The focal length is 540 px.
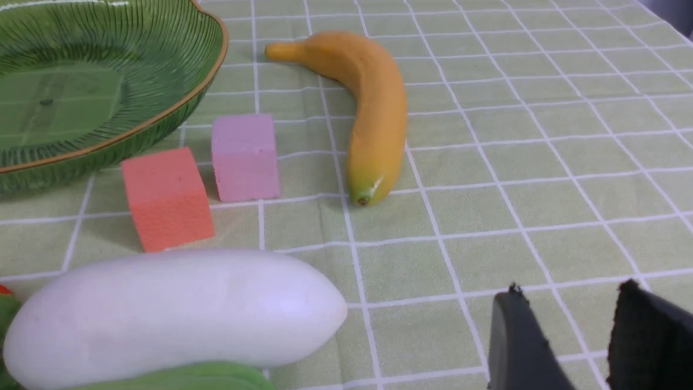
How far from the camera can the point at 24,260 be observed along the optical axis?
0.275m

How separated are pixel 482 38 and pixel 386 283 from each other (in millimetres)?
283

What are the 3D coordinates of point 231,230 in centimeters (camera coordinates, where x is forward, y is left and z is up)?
(29.2, 6.2, -1.9)

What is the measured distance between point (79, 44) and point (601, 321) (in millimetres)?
405

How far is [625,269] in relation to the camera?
27.7 centimetres

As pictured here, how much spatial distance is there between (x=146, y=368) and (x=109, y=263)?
44 millimetres

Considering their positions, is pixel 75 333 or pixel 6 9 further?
pixel 6 9

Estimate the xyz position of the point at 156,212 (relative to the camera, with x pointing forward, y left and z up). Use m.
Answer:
(0.262, 0.091, -0.008)

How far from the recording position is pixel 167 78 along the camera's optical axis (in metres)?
0.392

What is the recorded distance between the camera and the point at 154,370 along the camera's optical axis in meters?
0.202

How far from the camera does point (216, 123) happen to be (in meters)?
0.304

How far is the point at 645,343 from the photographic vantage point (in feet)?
0.328

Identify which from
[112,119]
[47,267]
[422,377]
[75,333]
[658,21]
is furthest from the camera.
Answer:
[658,21]

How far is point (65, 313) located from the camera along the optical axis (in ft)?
0.639

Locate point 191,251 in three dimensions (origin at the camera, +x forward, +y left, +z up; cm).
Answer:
(22.1, 6.3, -2.3)

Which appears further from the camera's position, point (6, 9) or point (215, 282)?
point (6, 9)

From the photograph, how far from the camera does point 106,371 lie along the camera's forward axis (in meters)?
0.196

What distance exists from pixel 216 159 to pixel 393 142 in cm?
10.0

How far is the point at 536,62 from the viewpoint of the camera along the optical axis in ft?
1.430

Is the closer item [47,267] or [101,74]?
[47,267]

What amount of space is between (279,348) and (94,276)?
0.075 meters

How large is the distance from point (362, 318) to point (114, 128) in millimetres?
213

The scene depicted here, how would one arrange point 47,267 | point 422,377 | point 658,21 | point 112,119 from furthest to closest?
point 658,21, point 112,119, point 47,267, point 422,377
